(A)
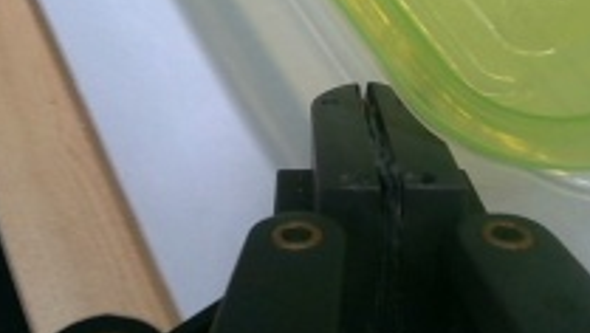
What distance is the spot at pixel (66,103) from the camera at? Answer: 15.6 cm.
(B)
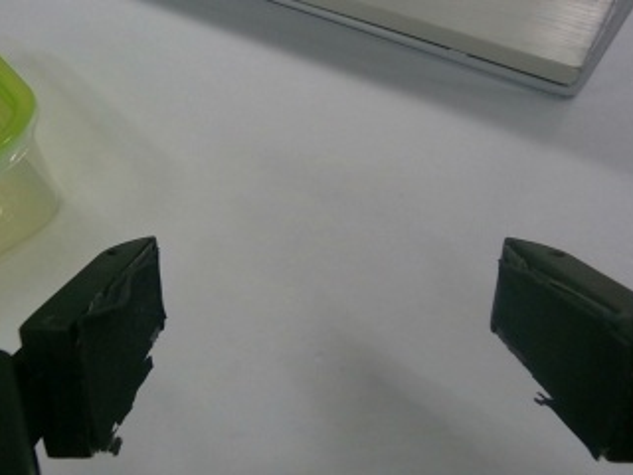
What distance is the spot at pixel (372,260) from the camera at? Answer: 17.1 cm.
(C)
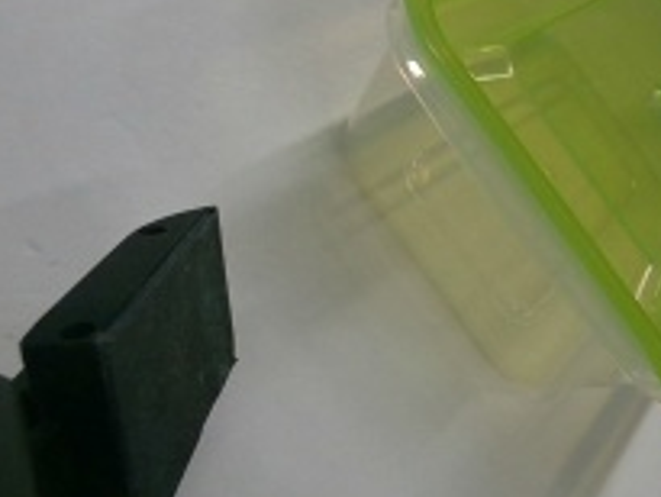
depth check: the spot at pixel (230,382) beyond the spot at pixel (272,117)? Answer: No.
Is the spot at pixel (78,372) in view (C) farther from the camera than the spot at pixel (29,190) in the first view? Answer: No.
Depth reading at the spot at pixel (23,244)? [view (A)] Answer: 14.6 cm.
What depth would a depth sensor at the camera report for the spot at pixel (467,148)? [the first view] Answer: 13.1 cm.
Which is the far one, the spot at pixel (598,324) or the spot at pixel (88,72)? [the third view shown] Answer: The spot at pixel (88,72).
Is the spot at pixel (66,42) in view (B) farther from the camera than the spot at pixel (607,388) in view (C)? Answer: Yes.
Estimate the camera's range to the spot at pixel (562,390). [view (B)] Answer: 7.9 cm.
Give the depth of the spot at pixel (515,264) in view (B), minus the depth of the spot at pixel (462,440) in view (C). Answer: -6.8 cm.
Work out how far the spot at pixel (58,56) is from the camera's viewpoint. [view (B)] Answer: 24.1 cm.
